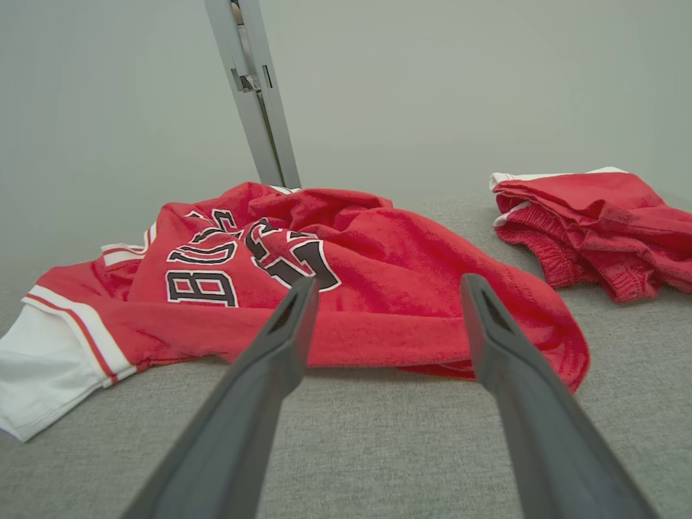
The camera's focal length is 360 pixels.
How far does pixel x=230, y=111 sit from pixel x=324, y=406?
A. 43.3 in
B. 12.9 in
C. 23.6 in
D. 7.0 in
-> C.
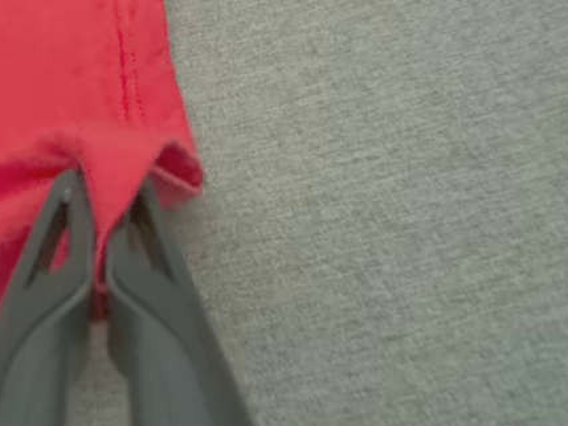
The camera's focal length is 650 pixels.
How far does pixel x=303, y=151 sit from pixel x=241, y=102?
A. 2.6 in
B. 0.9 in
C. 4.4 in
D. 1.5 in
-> B.
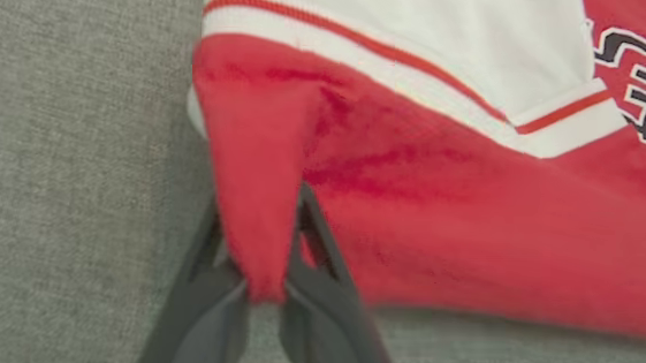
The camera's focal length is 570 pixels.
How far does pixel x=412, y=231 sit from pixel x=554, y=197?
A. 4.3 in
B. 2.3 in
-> B.
